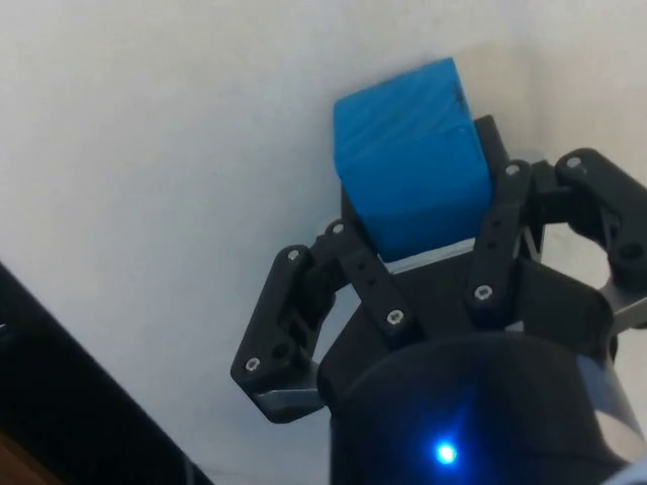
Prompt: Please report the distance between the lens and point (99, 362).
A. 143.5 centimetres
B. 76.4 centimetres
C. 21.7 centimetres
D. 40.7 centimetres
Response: D

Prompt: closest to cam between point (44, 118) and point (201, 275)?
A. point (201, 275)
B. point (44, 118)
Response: B

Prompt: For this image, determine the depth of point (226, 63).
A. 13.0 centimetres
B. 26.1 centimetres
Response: B

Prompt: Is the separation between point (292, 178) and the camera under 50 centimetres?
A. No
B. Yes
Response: B

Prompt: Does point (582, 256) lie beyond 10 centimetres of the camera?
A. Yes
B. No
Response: A

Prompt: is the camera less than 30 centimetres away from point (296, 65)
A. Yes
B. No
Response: A

